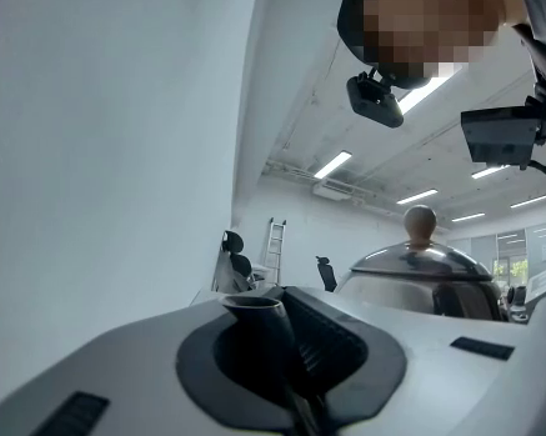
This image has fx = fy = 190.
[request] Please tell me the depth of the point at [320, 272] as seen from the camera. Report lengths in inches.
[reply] 121.5 in.
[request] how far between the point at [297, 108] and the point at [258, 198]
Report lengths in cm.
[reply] 258.7 cm.
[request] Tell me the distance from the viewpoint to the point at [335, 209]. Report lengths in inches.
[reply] 203.8 in.
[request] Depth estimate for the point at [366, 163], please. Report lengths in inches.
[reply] 155.2 in.
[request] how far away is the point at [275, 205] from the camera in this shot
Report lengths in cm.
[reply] 489.4 cm.
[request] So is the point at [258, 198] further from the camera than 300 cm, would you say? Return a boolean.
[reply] True
